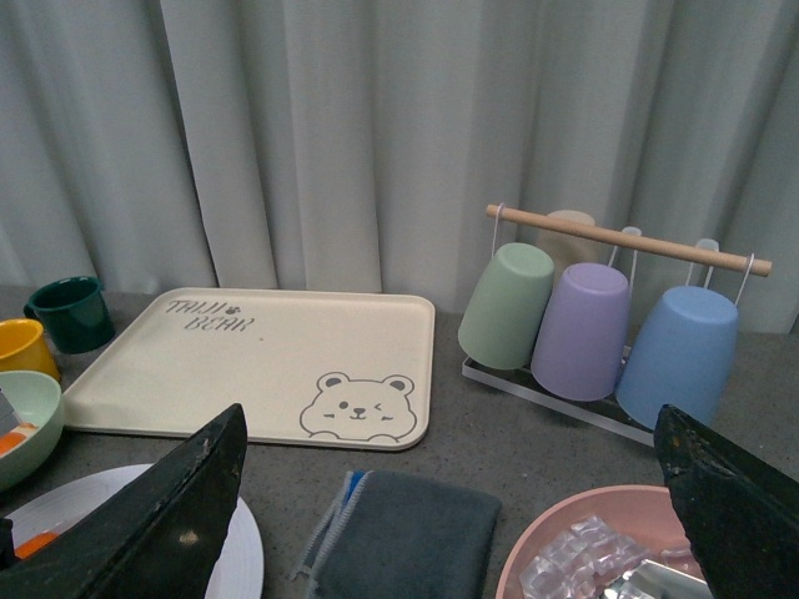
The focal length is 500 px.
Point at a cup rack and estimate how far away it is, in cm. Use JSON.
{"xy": [606, 414], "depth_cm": 48.1}
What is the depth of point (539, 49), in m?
0.531
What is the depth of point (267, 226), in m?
0.663
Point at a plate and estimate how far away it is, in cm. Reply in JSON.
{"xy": [237, 579], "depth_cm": 34.2}
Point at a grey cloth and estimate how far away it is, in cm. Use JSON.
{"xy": [401, 535], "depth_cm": 36.7}
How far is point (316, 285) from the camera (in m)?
0.693
